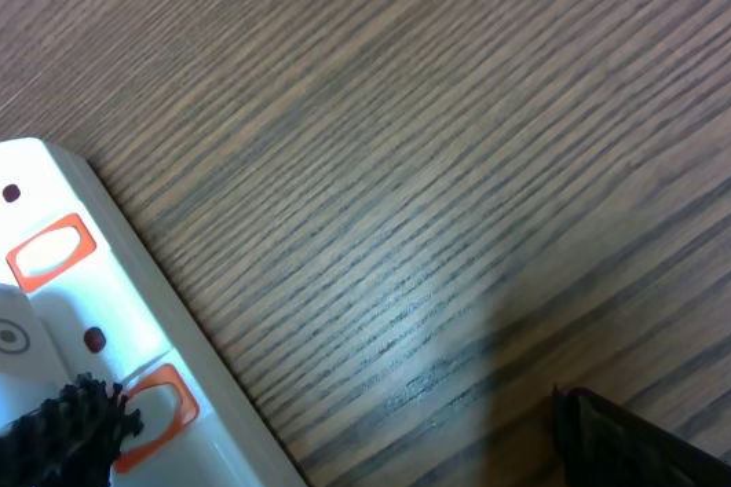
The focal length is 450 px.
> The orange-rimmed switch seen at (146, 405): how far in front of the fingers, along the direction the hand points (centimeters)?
Approximately 0.9 cm.
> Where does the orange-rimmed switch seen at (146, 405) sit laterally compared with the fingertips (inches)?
1.9 in to the left.
